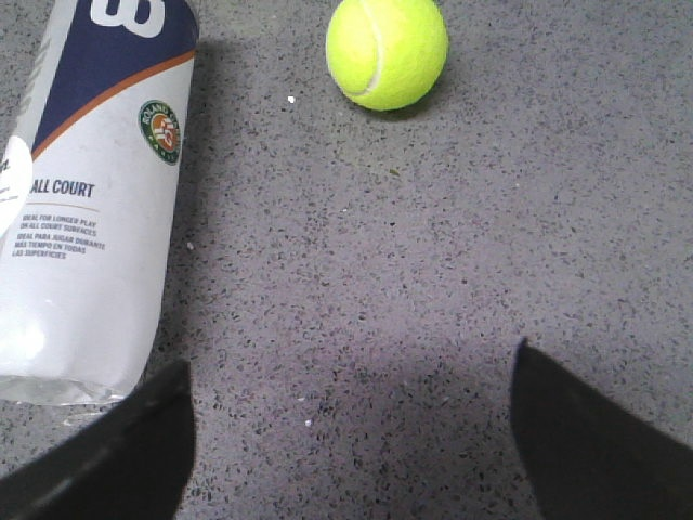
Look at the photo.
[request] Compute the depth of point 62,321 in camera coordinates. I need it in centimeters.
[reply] 19.3cm.
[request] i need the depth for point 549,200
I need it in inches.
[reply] 11.5in.
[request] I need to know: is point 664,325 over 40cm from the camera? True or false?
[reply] False.
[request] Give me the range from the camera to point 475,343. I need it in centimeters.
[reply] 25.5cm.
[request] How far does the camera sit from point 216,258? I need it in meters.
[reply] 0.275m.
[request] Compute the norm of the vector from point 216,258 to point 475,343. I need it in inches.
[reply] 5.4in.
